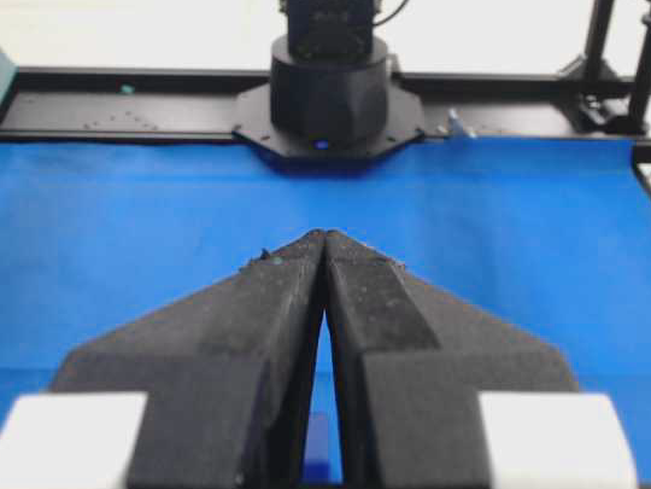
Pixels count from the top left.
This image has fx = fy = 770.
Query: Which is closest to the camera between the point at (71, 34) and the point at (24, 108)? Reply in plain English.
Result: It's the point at (24, 108).
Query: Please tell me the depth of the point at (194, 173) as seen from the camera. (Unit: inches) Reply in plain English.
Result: It's roughly 29.2 inches from the lens.
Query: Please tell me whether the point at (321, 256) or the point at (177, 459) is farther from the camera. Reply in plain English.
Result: The point at (321, 256) is farther.
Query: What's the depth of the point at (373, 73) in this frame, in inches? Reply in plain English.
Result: Somewhere near 29.1 inches.
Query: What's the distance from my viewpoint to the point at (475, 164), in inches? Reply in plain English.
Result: The depth is 29.8 inches.
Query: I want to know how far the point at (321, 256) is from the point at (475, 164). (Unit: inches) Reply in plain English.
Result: I'd say 25.0 inches.
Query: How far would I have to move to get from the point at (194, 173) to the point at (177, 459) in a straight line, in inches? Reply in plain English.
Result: 26.9 inches or so.
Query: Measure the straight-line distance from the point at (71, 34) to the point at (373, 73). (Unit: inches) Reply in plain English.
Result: 85.2 inches or so.
